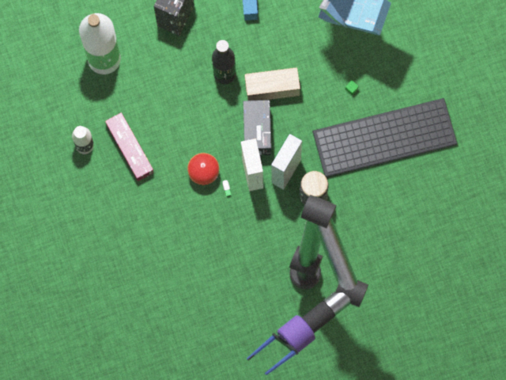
Question: What is the depth value of the block @ (272,85)? Report lengths in m.
Answer: 5.05

Question: The box @ (286,161) is how far from the camera? Report lengths in m.
Answer: 4.87

Question: Let me know the depth of the point at (103,65). Report lengths in m.
Answer: 5.05

Question: So how far away from us is the point at (404,201) in this picture? Report lengths in m.
Answer: 5.03

Question: From the block @ (272,85), how far is the point at (230,351)? Report lengths in m.
Answer: 0.70

